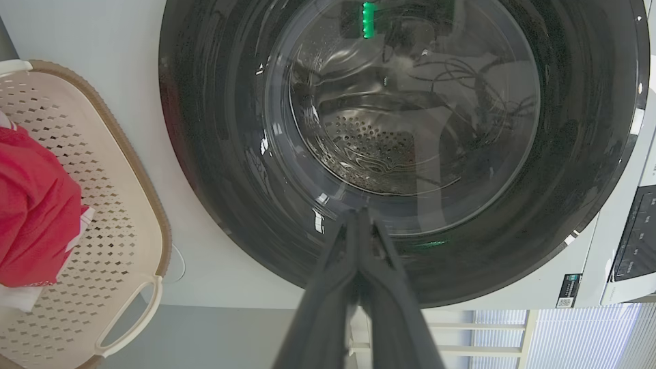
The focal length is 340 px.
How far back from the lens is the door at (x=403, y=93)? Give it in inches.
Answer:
13.7in, roughly.
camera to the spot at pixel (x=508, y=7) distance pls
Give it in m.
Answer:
Depth: 0.260m.
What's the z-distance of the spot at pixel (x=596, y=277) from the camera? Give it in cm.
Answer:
That's 37.3cm.
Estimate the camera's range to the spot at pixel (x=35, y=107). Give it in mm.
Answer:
Somewhere near 366mm.
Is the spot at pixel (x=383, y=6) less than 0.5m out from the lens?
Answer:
Yes
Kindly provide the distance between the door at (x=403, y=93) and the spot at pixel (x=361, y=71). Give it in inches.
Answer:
Around 2.0in, point to point.
